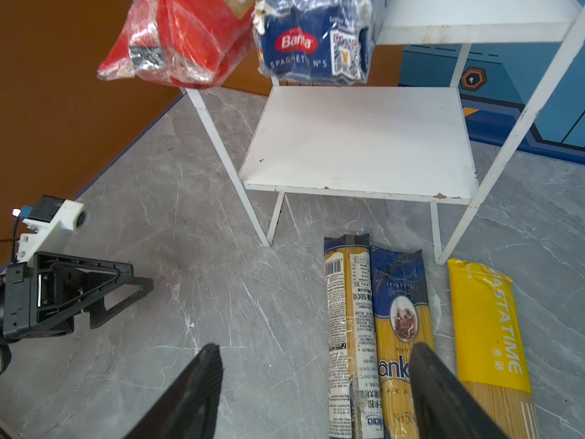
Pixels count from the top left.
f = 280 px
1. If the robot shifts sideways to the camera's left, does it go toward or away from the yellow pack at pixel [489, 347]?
away from
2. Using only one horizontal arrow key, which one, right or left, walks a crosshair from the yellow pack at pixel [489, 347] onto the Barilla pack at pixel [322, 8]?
left
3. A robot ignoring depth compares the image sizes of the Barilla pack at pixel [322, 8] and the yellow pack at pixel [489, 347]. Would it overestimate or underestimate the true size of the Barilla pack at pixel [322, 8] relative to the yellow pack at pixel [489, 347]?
overestimate
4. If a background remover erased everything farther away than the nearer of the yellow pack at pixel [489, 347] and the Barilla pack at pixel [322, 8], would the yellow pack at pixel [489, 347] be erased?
yes
